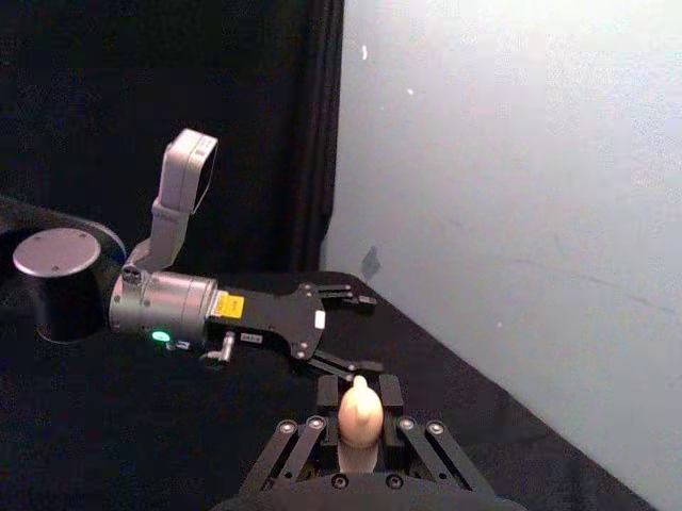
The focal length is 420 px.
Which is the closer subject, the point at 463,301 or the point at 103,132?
the point at 463,301

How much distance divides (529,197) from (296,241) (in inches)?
22.95

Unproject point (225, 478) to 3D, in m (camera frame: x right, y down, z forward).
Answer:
(-0.099, 0.195, 0.363)

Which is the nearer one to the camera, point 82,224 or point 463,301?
point 82,224

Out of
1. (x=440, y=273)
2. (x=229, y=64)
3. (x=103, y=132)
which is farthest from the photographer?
(x=229, y=64)

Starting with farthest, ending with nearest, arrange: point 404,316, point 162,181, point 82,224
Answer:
point 404,316 > point 82,224 > point 162,181

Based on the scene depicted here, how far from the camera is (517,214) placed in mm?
519

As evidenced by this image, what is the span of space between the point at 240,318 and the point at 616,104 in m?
0.412

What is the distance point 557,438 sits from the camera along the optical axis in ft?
1.478

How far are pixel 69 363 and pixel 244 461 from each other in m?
0.261

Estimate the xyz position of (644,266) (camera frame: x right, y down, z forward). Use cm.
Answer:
(28.7, 1.0, 39.1)

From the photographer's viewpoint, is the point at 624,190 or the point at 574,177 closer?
the point at 624,190

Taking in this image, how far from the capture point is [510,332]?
53.2 cm

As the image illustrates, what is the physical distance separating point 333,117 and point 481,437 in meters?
0.720

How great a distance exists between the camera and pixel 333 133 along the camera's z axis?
94.3cm

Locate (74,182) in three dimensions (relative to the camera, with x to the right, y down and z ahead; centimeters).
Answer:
(-50.2, -13.9, 79.1)

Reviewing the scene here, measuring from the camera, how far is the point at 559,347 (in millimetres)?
471

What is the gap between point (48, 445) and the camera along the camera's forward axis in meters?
0.373

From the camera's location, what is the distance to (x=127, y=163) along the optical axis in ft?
2.683

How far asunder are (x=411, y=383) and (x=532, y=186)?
0.929 ft

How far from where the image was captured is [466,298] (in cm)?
60.3

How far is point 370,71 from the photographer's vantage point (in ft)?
2.688

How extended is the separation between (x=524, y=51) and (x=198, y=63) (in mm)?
607
